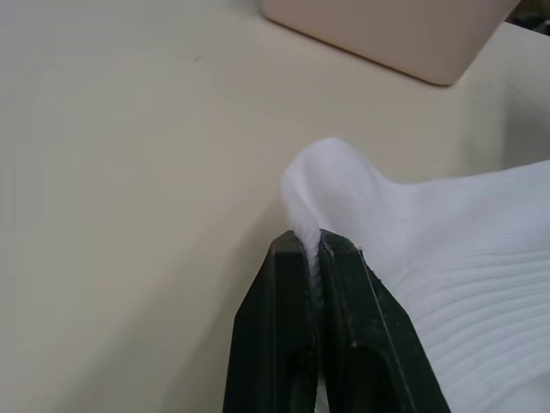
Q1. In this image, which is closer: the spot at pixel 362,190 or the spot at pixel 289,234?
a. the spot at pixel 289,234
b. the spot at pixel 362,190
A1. a.

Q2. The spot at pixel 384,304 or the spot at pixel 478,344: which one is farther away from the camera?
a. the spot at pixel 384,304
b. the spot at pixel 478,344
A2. b.

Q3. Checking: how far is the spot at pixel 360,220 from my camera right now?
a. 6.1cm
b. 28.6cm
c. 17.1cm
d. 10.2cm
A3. d.

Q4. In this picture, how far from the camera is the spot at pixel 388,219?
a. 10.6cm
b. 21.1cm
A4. a.

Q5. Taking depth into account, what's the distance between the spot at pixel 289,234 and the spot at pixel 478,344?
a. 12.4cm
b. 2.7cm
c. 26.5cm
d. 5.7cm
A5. d.

